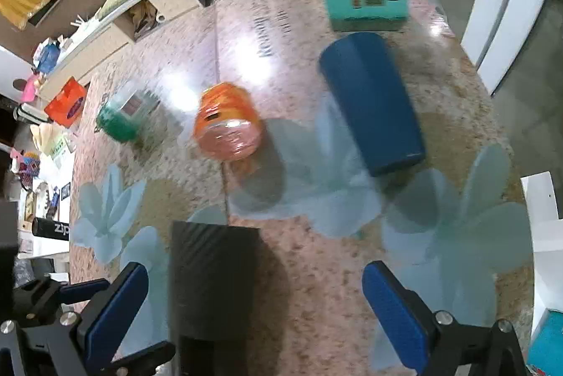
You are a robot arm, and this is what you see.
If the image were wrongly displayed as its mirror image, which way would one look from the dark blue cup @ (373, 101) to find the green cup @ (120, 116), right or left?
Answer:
right
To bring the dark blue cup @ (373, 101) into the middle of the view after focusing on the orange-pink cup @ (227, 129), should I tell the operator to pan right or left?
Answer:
right
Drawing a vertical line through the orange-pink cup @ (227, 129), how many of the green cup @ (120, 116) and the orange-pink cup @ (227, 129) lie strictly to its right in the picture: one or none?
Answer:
none
